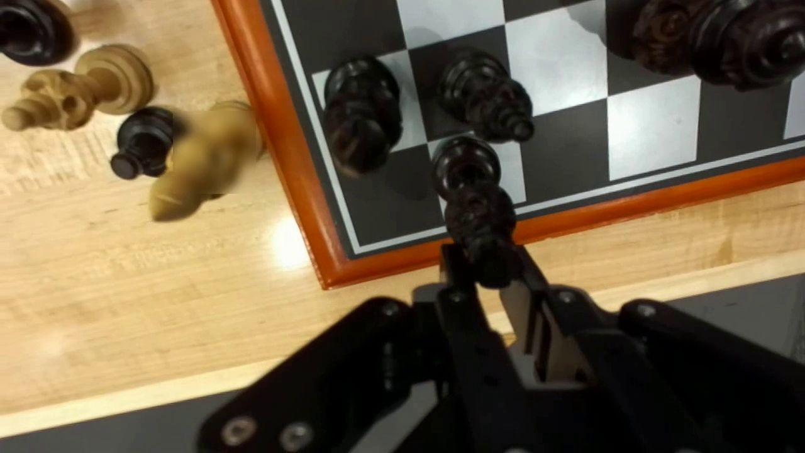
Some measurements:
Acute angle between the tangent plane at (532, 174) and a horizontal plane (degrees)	1
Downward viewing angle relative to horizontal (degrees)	62
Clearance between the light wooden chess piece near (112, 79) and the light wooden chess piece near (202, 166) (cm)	2
